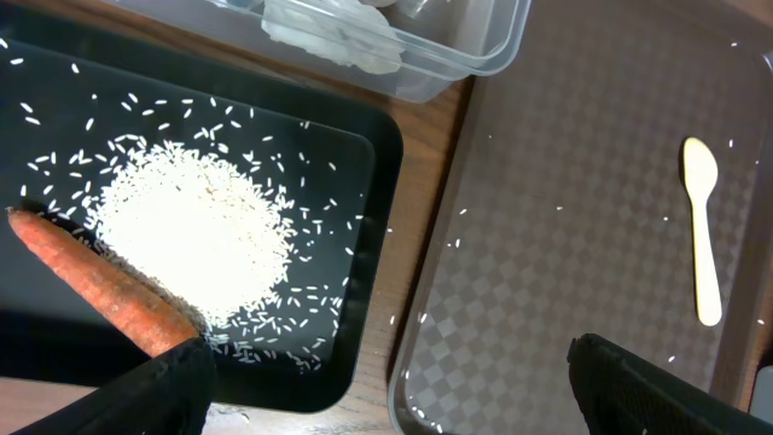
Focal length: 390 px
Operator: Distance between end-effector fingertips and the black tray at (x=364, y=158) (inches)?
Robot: about 7.7 inches
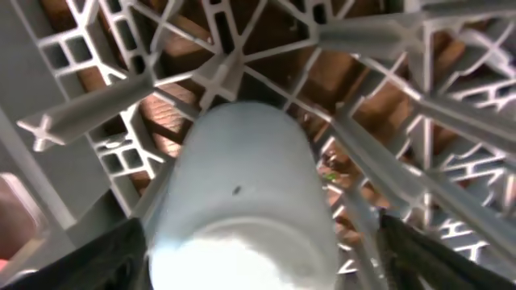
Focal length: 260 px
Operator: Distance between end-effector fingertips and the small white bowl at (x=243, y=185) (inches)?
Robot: about 1.1 inches
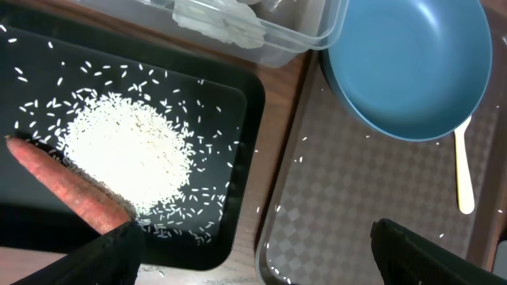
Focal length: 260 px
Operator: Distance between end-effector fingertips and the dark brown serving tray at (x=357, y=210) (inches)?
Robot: about 9.7 inches
